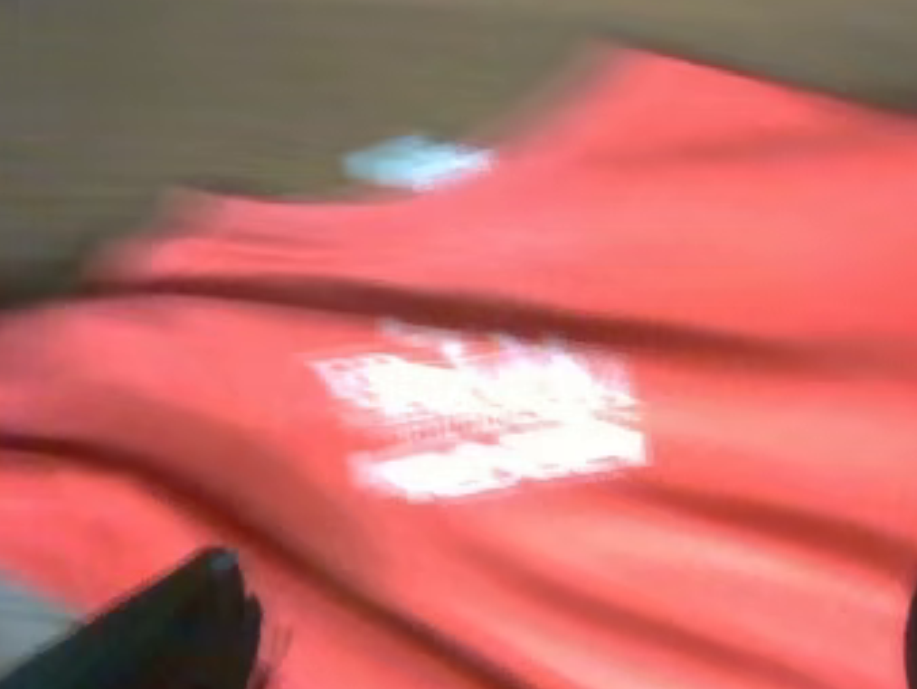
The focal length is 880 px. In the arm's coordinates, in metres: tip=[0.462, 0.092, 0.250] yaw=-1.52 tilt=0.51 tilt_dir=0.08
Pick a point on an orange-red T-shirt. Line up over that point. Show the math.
Orange-red T-shirt: at (614, 413)
Spot straight below the gripper: (590, 414)
Error right in the picture ≈ 0.010 m
Error up in the picture ≈ 0.000 m
Picture right, in the arm's axes = (cos(yaw), sin(yaw)) = (cos(-1.52), sin(-1.52)) = (0.051, -0.999)
Picture up, in the arm's axes = (-sin(yaw), cos(yaw)) = (0.999, 0.051)
Move = error right · picture right + error up · picture up = 0.010 · (0.051, -0.999) + 0.000 · (0.999, 0.051) = (0.001, -0.010) m
Goal = tip + move = (0.462, 0.092) + (0.001, -0.010) = (0.463, 0.082) m
Distance to move = √(0.001² + (-0.010)²) = 0.010 m
Lined up to begin with (within 0.02 m)? 0.010 < 0.02, so yes
